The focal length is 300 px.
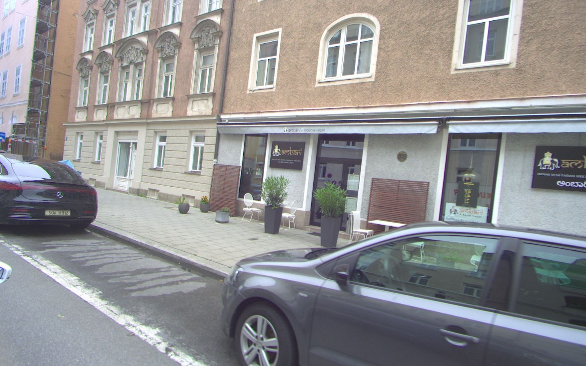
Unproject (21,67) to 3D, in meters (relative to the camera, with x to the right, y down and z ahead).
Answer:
(-20.19, -8.81, 22.27)

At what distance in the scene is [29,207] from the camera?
5641 millimetres

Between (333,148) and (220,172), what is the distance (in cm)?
469

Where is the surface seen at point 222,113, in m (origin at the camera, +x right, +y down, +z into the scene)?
(-2.90, -2.99, 12.08)

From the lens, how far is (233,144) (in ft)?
39.1

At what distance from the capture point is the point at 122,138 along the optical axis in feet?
55.4

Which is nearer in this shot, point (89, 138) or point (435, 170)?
point (435, 170)

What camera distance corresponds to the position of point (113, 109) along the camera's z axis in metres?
17.1

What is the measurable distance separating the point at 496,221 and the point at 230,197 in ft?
27.5

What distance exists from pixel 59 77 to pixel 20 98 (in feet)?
9.79

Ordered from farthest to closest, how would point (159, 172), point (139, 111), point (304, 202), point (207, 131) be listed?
point (139, 111) → point (159, 172) → point (207, 131) → point (304, 202)

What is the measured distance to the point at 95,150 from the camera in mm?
18468

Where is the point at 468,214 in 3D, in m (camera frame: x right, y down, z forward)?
(4.29, 0.55, 7.42)

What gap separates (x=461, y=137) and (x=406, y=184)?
197 centimetres

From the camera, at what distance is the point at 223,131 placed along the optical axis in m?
11.9

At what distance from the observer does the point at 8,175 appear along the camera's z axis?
227 inches

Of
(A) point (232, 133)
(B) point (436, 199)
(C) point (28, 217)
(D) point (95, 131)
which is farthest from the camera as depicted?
(D) point (95, 131)

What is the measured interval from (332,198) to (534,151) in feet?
15.2

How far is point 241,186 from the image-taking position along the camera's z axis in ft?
37.9

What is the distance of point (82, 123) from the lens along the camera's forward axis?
19008 millimetres

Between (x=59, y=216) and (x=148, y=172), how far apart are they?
9.42 m

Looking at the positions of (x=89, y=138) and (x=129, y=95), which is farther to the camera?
(x=89, y=138)
